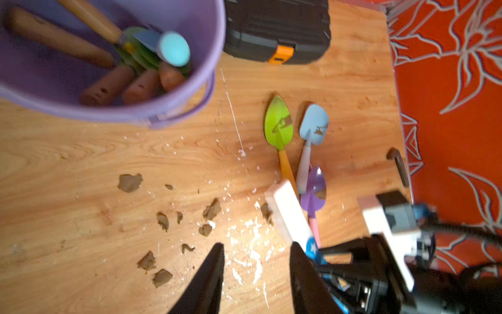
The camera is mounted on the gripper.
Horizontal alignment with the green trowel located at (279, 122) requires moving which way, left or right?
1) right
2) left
1
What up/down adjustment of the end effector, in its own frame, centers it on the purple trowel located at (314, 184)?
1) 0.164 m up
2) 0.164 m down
2
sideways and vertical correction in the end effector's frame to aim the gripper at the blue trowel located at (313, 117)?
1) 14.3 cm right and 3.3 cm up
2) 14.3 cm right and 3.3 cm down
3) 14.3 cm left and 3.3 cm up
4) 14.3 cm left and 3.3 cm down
2
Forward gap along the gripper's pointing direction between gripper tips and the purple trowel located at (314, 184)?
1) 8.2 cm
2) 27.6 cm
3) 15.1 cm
2
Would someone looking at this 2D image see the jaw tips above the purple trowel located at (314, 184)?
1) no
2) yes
1
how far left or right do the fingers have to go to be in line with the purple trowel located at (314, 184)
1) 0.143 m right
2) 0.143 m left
1
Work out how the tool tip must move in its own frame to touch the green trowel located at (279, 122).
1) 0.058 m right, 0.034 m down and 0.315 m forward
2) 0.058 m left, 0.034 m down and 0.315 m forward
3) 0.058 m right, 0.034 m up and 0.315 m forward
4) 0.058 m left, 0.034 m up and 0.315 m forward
1
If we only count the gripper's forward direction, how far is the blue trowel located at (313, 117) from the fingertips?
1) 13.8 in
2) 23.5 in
1
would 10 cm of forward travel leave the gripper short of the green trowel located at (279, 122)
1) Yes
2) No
1
